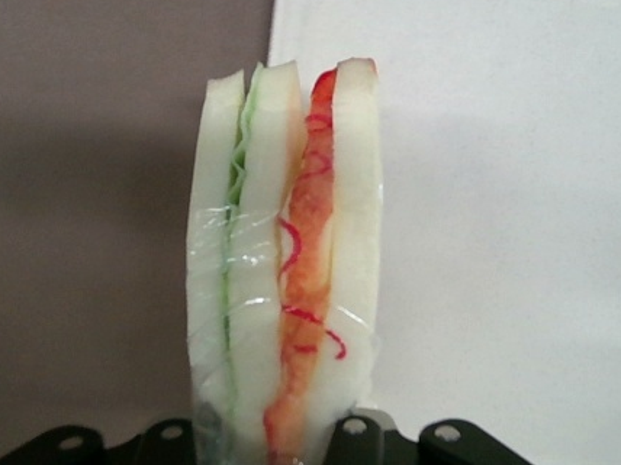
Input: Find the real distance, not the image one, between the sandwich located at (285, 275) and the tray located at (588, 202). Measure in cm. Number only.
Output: 16.8
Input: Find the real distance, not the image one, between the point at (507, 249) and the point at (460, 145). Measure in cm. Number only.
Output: 5.1
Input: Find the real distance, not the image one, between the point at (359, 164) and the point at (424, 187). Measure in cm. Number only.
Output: 9.7
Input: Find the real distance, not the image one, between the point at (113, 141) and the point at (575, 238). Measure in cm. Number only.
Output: 20.3
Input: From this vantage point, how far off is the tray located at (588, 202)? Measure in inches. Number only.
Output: 9.4
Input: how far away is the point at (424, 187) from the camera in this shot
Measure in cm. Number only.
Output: 23.8
